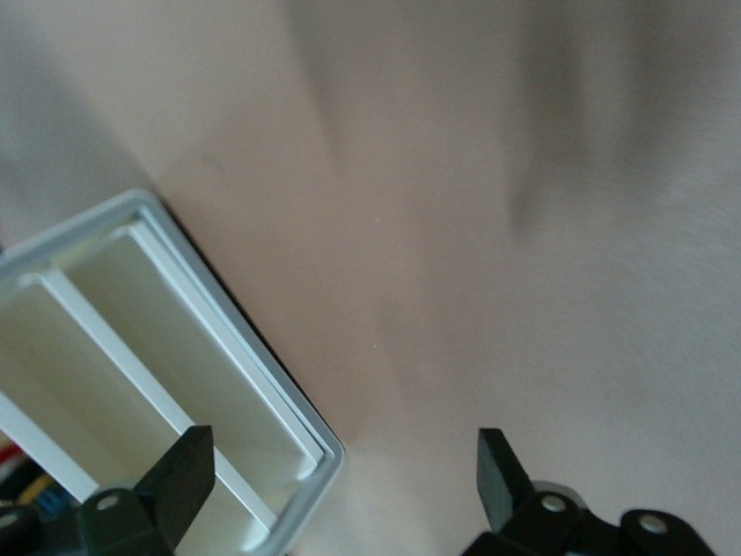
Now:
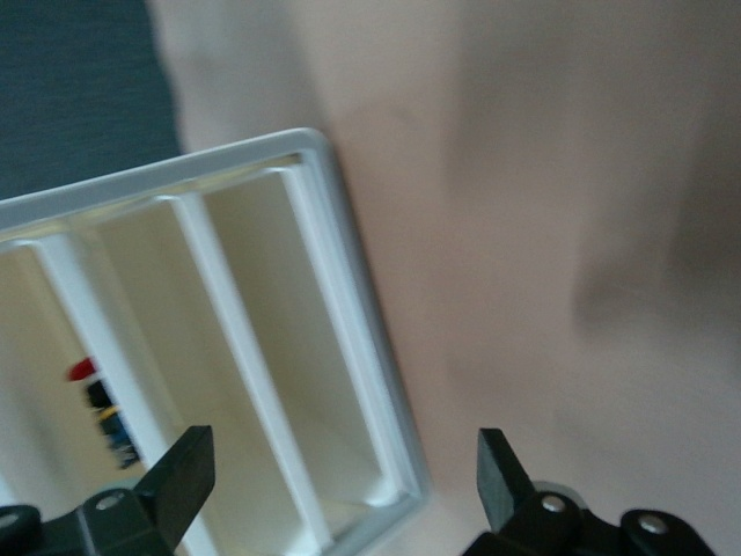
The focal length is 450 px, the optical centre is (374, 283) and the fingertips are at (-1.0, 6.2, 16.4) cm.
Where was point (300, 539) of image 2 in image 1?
[251, 528]
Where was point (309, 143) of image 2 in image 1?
[142, 200]
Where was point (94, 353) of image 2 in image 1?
[7, 435]
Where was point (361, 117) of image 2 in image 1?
[177, 170]
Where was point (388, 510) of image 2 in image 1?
[313, 477]
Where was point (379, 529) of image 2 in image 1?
[313, 495]
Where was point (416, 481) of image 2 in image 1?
[326, 444]
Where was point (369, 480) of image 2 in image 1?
[293, 463]
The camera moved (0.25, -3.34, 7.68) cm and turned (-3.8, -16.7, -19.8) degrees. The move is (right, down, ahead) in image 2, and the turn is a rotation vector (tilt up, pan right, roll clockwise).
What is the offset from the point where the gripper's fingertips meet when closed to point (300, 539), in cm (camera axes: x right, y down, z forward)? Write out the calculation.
In image 1: (251, 528)
Lens distortion: small
Corrected for the turn = (251, 528) rotated by (3.8, 16.7, 19.8) degrees = (321, 449)
Shift in y = 449 - 539 = -90 px
Pixels from centre = 449 - 283 = 166 px
Depth = (focal length × move down - pixels from centre × move ahead) / shift = (450 × (-3.34) - 166 × 7.68) / (-90) = (-1503 - 1274.88) / (-90) = -2777.88 / (-90) = 30.9 cm
Right of the camera ≈ -5.1 cm
Down from the camera ≈ 17.8 cm
From the fingertips = (right, down, depth) - fingertips = (-5.1, 17.8, 30.9) - (-1.0, 6.2, 16.4) = (-4.1, 11.6, 14.5) cm
Between the fingers? no
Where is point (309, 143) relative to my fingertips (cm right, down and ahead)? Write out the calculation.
In image 1: (142, 200)
Lens distortion: small, but there's too little parallax to triangulate reliably
Depth ≈ 27.3 cm
Right of the camera = (x - centre x) × depth / focal length = (309 - 374) × 27.3 / 450 = -3.9 cm
Down from the camera = (y - centre y) × depth / focal length = (143 - 283) × 27.3 / 450 = -8.5 cm
From the fingertips = (right, down, depth) - fingertips = (-3.9, -8.5, 27.3) - (-1.0, 6.2, 16.4) = (-2.9, -14.7, 10.9) cm
Between the fingers? no
